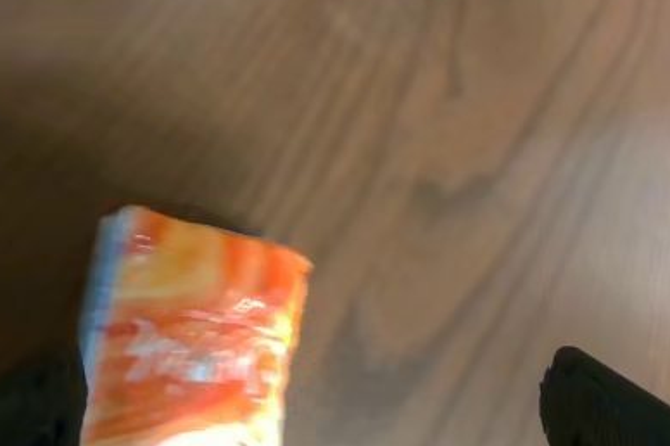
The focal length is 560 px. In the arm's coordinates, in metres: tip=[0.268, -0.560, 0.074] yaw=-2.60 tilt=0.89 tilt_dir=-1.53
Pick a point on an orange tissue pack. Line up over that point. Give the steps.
Orange tissue pack: pixel (195, 296)
Where the gripper would land: (212, 367)
Gap right in the image: about -0.005 m
Gap up in the image: about 0.016 m
Image right, in the arm's axes = (cos(yaw), sin(yaw)) = (cos(-2.60), sin(-2.60)) = (-0.857, -0.516)
Image up, in the arm's axes = (-sin(yaw), cos(yaw)) = (0.516, -0.857)
Move = gap right * image right + gap up * image up = -0.005 * (-0.857, -0.516) + 0.016 * (0.516, -0.857) = (0.013, -0.011) m
New position = tip + move = (0.268, -0.560) + (0.013, -0.011) = (0.281, -0.571) m
Distance to move = sqrt(0.013^2 + (-0.011)^2) = 0.017 m
Lined up before the move (within 0.02 m)? 0.017 < 0.02, so yes
